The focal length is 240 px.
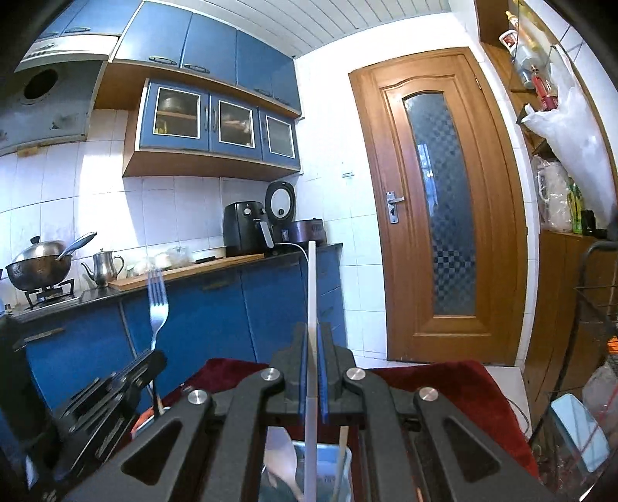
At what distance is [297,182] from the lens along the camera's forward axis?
1596 mm

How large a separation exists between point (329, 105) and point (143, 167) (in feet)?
4.00

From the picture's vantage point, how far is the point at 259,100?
1.15m

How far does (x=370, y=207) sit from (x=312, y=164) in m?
0.51

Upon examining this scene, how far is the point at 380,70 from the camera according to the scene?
1.06 metres

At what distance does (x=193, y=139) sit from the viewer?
889 mm

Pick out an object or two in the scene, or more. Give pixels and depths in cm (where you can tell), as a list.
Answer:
- white chopstick [311,286]
- wire rack [594,328]
- dark red flowered cloth [463,382]: 29.1 cm

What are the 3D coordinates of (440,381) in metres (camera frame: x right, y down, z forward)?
(0.217, 0.188, 0.317)

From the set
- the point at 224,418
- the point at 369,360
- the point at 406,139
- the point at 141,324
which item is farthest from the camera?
the point at 369,360

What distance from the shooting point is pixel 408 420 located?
0.201 feet

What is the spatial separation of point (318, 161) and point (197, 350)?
4.360 ft

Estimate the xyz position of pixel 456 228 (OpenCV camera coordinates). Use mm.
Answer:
(779, -210, 1071)

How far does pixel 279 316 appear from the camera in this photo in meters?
1.06

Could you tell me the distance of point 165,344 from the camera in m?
0.62

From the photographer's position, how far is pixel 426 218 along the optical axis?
1148mm

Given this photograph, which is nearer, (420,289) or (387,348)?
(420,289)

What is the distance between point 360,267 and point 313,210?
492 mm

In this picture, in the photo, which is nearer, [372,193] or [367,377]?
[367,377]
